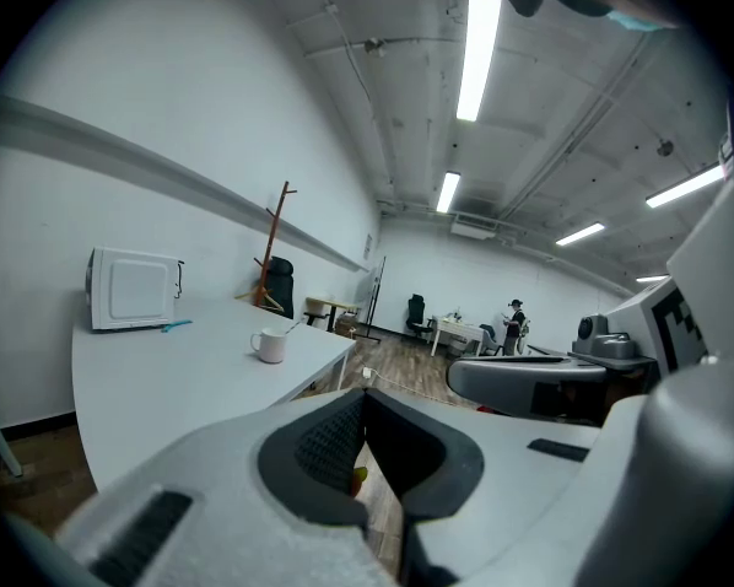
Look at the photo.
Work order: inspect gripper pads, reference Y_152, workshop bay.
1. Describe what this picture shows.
A wide-angle view past a robot gripper shows a white table with a microwave-like appliance and a mug on it, in a large room with office chairs, desks and a wooden coat stand.
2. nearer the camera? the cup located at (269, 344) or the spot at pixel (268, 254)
The cup located at (269, 344).
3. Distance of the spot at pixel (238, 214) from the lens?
1.23 m.
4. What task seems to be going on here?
A robot seems to be working near a table, but the exact task isn't clear.
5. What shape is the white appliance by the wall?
Boxy and rectangular
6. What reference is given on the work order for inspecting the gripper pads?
Y_152
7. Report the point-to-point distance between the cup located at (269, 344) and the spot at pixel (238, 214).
1.28 m.
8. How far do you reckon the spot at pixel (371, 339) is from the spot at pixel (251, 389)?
3.53 m.
